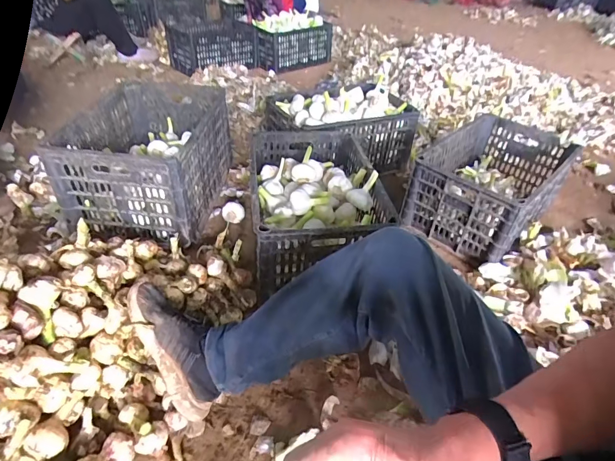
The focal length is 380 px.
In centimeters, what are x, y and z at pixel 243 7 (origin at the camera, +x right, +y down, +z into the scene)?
(-41.3, -142.9, 243.8)

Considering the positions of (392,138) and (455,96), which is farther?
(455,96)

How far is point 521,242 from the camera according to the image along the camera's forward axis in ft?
3.597

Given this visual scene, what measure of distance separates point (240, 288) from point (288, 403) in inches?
10.96

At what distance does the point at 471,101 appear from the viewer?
1.859m

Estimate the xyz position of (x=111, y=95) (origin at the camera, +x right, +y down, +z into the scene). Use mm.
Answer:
(-578, -398, 1120)

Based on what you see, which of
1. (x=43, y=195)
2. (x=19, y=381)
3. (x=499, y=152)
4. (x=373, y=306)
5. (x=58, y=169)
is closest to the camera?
(x=373, y=306)

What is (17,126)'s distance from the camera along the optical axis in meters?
1.421

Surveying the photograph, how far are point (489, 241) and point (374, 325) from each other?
23.52 inches

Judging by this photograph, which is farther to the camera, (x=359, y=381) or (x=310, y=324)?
(x=359, y=381)

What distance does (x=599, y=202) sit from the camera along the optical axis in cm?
130.3

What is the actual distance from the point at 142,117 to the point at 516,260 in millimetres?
1216

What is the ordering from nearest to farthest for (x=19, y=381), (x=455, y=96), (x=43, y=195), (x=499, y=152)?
(x=19, y=381) → (x=43, y=195) → (x=499, y=152) → (x=455, y=96)

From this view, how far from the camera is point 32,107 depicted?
5.255 feet

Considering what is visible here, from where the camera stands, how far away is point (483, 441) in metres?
0.274

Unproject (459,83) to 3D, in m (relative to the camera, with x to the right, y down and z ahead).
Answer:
(0.763, -0.735, 1.904)

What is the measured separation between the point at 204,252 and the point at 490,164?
1004mm

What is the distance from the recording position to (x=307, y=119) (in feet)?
3.852

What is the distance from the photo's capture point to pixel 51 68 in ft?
6.942

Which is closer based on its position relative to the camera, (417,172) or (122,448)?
(122,448)

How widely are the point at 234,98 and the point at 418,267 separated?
132.2cm

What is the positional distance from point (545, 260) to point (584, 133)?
1.040 metres

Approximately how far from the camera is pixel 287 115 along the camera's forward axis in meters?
1.194
